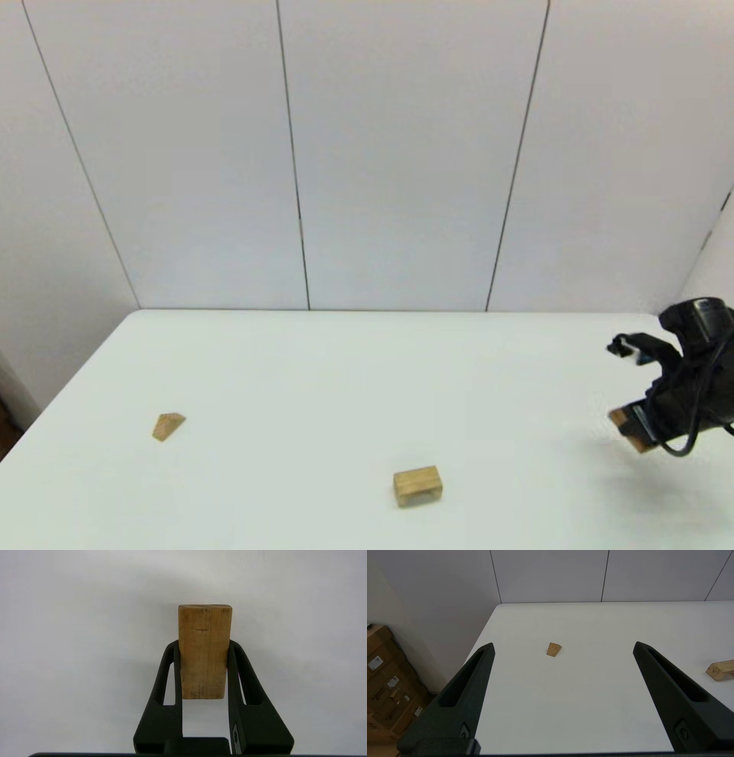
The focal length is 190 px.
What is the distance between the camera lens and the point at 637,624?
60.3 centimetres

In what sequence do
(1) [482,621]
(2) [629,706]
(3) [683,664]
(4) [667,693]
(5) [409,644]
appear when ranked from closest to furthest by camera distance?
(4) [667,693]
(2) [629,706]
(3) [683,664]
(1) [482,621]
(5) [409,644]

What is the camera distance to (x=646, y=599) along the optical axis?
2.370ft

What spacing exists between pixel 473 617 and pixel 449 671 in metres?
0.410

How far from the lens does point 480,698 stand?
0.089 metres

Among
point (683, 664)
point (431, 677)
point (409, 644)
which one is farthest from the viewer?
point (431, 677)

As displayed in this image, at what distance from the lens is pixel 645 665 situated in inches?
4.43

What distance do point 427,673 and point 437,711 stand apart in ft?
4.169

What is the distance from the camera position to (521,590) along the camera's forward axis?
2.320 ft

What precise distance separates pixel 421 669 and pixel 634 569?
4.024 ft

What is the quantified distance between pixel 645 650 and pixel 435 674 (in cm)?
127.3

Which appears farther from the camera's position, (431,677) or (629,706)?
(431,677)

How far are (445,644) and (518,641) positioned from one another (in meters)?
0.546

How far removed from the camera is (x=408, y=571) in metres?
0.665

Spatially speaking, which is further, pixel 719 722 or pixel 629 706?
pixel 629 706

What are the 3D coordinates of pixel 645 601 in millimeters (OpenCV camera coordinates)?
(366, -216, 726)

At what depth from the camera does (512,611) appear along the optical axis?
0.686 metres

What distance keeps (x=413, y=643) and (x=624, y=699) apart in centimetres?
106.0

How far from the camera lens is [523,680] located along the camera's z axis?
42.8cm

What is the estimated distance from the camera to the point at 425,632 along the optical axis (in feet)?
2.774

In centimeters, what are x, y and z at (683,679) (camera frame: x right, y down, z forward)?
(6.3, 1.1, 8.8)

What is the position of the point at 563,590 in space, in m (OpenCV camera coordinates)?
(0.040, -0.250, 0.704)

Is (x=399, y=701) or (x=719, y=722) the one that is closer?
(x=719, y=722)
